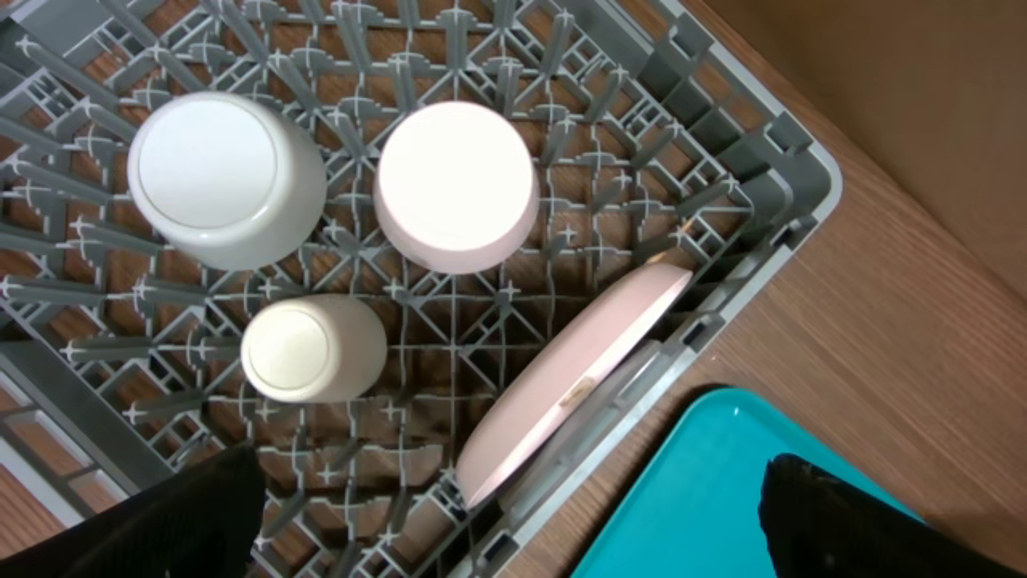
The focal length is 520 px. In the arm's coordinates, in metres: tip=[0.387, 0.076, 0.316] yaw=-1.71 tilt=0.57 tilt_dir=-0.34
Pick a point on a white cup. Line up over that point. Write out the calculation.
White cup: pixel (227, 166)
Spot straight below the gripper: (461, 373)
Offset right in the image: about -0.147 m
Offset up in the image: about 0.129 m
Image right, in the arm's axes = (cos(yaw), sin(yaw)) = (cos(-1.71), sin(-1.71)) = (-0.139, -0.990)
Image up, in the arm's axes = (-sin(yaw), cos(yaw)) = (0.990, -0.139)
Move = offset right * image right + offset up * image up = -0.147 * (-0.139, -0.990) + 0.129 * (0.990, -0.139) = (0.148, 0.128) m
Goal = tip + move = (0.387, 0.076) + (0.148, 0.128) = (0.535, 0.204) m
Length of the move = sqrt(0.148^2 + 0.128^2) = 0.196 m
Lined up before the move (within 0.02 m)? 0.196 >= 0.02, so no
